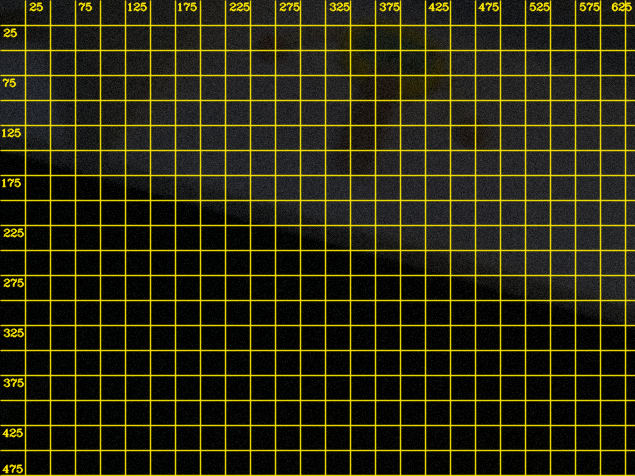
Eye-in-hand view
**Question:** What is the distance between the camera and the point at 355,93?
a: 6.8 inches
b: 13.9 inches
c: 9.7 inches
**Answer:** c

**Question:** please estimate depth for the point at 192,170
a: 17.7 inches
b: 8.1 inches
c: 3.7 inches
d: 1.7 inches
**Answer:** b

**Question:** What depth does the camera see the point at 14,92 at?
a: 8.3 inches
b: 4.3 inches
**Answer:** a

